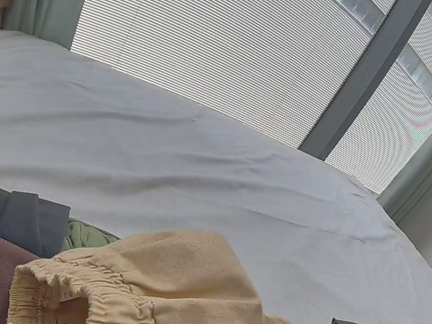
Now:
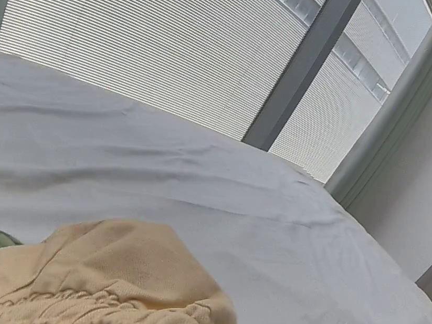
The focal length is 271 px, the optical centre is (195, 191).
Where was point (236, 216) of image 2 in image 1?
[299, 226]
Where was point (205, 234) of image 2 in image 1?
[272, 244]
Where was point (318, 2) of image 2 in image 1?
[382, 9]
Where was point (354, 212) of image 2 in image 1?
[405, 228]
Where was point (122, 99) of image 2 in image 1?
[190, 103]
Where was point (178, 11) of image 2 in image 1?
[244, 18]
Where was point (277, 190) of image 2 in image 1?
[334, 202]
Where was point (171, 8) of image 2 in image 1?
[238, 15]
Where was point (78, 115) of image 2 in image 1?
[155, 121]
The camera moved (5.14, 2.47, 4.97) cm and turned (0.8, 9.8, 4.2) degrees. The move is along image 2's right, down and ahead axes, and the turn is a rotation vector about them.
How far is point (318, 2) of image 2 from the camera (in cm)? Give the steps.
Same point in image 1: (382, 9)
Lens distortion: too large to triangulate
Estimated depth ≈ 120.1 cm
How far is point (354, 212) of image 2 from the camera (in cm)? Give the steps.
Same point in image 1: (405, 228)
Lens distortion: too large to triangulate
Estimated depth ≈ 196.0 cm
